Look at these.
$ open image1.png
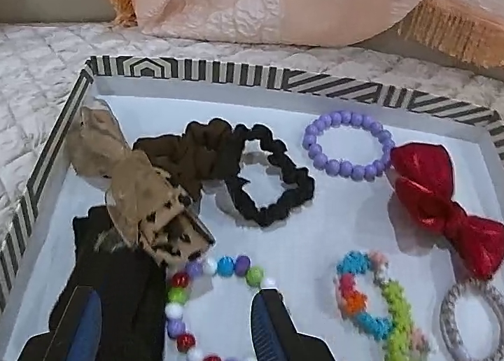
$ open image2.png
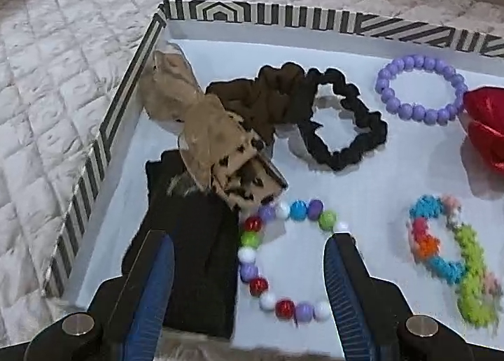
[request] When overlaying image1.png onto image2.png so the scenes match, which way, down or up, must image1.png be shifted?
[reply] up
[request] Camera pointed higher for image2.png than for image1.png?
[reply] no
